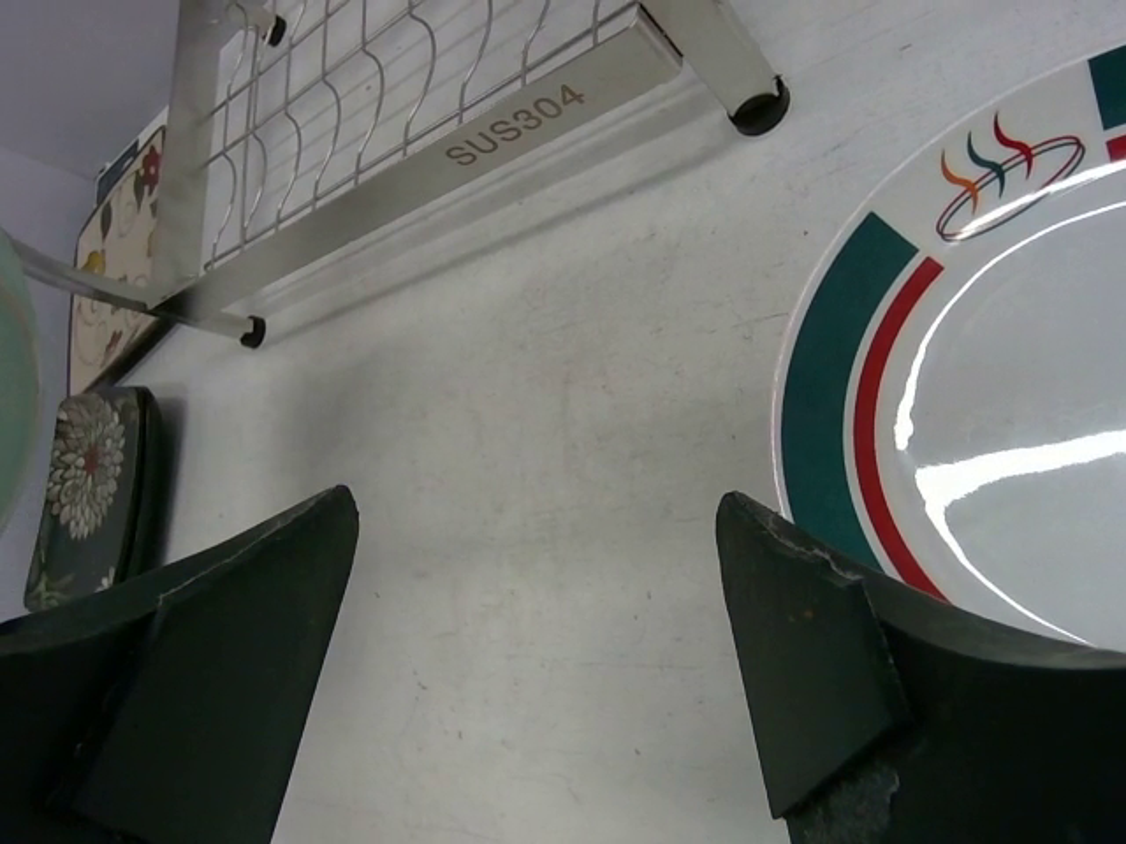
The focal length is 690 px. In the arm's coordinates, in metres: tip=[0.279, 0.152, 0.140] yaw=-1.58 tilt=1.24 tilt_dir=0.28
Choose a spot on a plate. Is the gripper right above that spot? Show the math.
Plate: at (952, 391)
Spot straight below the gripper: (768, 547)
Offset right in the picture ≈ 0.065 m
Offset up in the picture ≈ 0.044 m
Picture right, in the arm's axes = (cos(yaw), sin(yaw)) = (cos(-1.58), sin(-1.58)) = (-0.009, -1.000)
Picture up, in the arm's axes = (-sin(yaw), cos(yaw)) = (1.000, -0.009)
Move = offset right × picture right + offset up × picture up = 0.065 × (-0.009, -1.000) + 0.044 × (1.000, -0.009) = (0.043, -0.065) m
New position = tip + move = (0.279, 0.152) + (0.043, -0.065) = (0.322, 0.087) m
Distance to move = √(0.043² + (-0.065)²) = 0.078 m
Lined up (within 0.02 m)? 0.078 ≥ 0.02, so no
